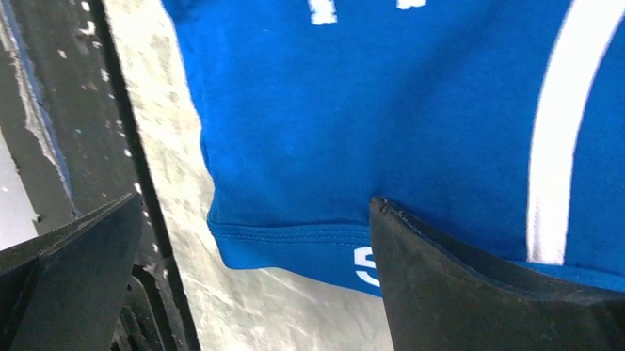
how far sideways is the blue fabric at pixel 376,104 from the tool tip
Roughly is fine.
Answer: right: 4 cm
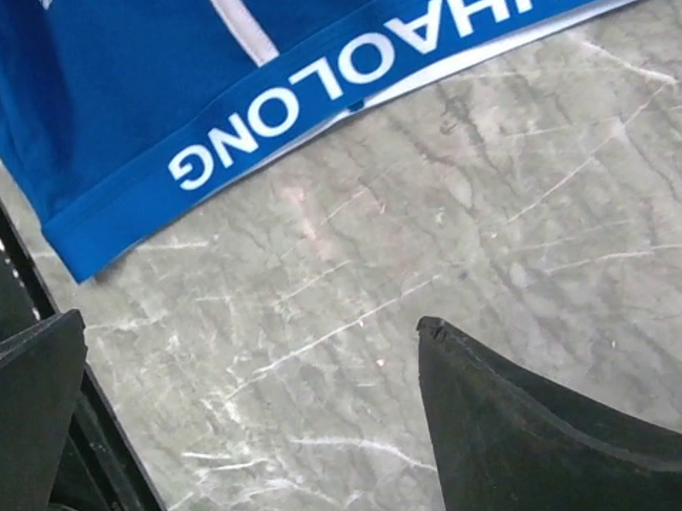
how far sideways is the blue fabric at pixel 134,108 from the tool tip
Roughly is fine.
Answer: left: 5 cm
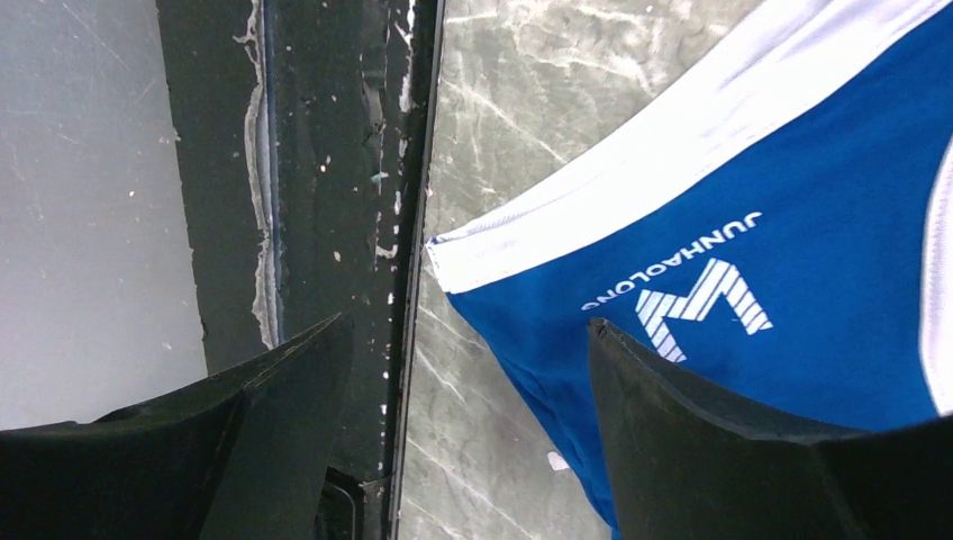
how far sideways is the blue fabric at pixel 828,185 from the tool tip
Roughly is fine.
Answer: right: 10 cm
